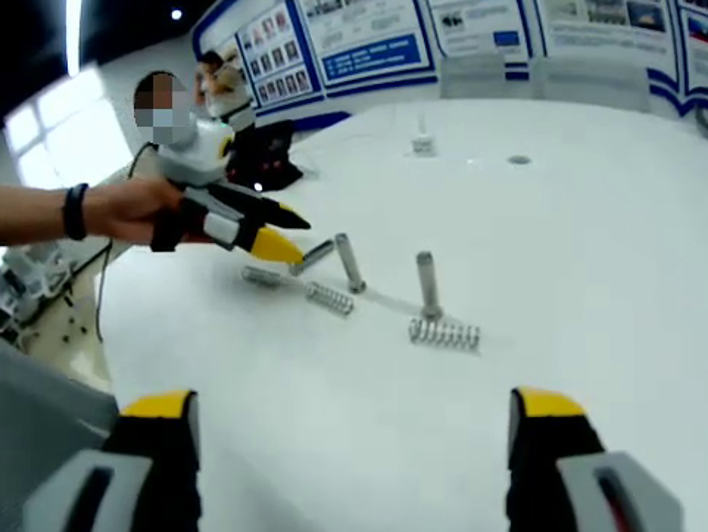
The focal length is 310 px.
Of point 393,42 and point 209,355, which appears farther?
point 393,42

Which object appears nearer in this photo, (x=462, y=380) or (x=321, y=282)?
(x=462, y=380)

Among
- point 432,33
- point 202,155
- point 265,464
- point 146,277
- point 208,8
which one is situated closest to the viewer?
point 265,464

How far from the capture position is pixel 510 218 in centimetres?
30.8

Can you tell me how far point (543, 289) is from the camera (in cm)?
22.0

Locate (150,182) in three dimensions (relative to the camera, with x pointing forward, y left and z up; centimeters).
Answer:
(24.7, 19.9, 7.9)

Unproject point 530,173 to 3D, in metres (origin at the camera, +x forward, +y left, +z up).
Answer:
(0.381, -0.256, 0.131)

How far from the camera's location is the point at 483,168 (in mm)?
428

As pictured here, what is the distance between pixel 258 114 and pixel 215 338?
3.882m

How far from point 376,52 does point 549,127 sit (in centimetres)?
211.8

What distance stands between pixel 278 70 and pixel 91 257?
3.472 metres

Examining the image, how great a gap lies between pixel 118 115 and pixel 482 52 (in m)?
4.303

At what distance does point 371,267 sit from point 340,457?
0.613ft

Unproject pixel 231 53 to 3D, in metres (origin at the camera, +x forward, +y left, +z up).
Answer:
(3.000, 1.554, 2.645)

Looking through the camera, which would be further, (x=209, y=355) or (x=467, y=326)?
(x=209, y=355)

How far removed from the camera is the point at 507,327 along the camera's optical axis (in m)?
0.205

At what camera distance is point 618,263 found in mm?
208

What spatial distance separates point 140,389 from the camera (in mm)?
240

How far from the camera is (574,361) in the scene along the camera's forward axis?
0.532ft

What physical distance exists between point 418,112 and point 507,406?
916mm

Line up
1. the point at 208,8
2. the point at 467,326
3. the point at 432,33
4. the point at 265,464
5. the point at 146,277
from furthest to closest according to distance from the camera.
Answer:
1. the point at 208,8
2. the point at 432,33
3. the point at 146,277
4. the point at 467,326
5. the point at 265,464

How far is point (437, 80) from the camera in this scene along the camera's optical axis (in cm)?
194.4

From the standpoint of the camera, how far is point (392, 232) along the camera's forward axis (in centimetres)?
35.0
